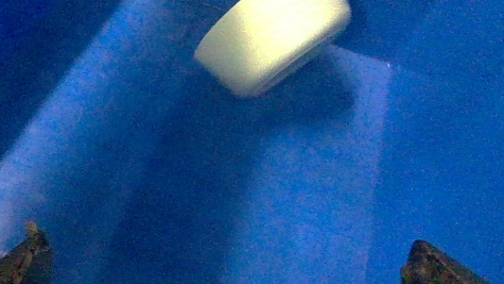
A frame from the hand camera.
### Which horizontal and vertical shift centers the end effector on the bowl, in millimetres? Format: JSON Count right and down as positive.
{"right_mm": 44, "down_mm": -6}

### What's the distance from my viewpoint to the bowl, in millimetres? Format: JSON
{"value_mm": 274}

